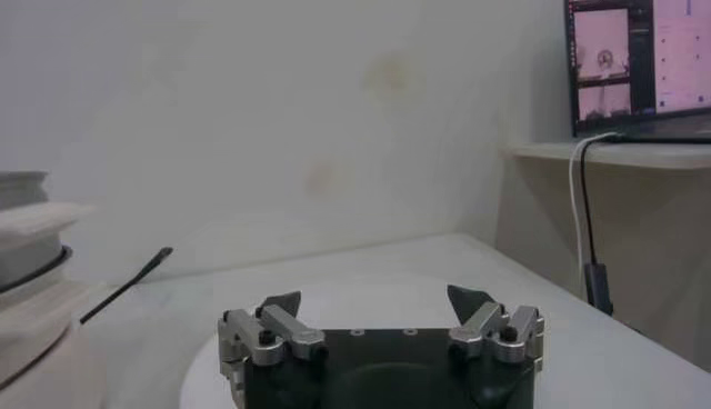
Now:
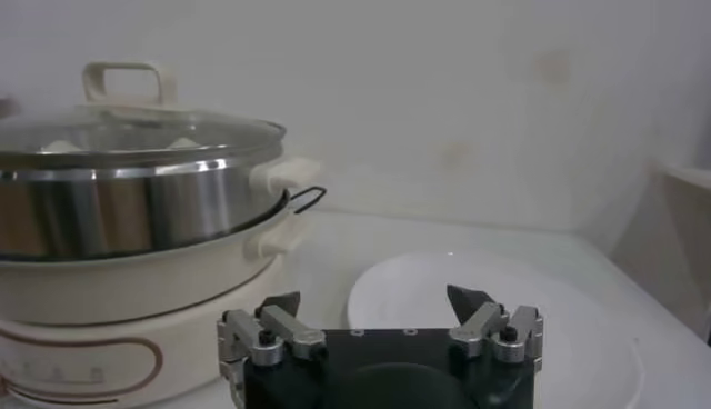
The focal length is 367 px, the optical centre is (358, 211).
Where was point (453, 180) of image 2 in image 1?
[324, 206]
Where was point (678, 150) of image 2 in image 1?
[517, 133]
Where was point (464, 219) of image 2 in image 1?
[346, 244]
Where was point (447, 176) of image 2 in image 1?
[315, 203]
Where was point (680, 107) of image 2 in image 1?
[506, 94]
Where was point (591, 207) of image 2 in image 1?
[463, 202]
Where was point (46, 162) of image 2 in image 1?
out of view
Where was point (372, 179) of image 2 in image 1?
[236, 225]
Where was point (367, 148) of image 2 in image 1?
[220, 192]
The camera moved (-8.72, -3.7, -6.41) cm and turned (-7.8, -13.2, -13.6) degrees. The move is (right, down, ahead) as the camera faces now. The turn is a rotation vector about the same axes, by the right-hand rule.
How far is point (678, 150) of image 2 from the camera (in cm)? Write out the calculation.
Same point in image 1: (517, 133)
Lens distortion: small
Without the rotation = (517, 133) rotated by (7.8, 13.2, 13.6) degrees = (663, 122)
Shift in y = 122 - 150 = -28 px
Pixels from centre = 122 - 211 = -89 px
Depth = (focal length × move down - pixels from centre × move ahead) / shift = (367 × (-3.7) - (-89) × (-6.41)) / (-28) = (-1357.9 - 570.49) / (-28) = -1928.39 / (-28) = 68.9 cm
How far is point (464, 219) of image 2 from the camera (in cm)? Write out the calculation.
Same point in image 1: (346, 244)
Lens distortion: small
Without the rotation = (346, 244) rotated by (7.8, 13.2, 13.6) degrees = (429, 201)
Shift in x = 429 - 464 = -35 px
Pixels from centre = 429 - 358 = 71 px
Depth = (focal length × move right - pixels from centre × move ahead) / shift = (367 × (-8.72) - 71 × (-6.41)) / (-35) = (-3200.24 - (-455.11)) / (-35) = -2745.13 / (-35) = 78.4 cm
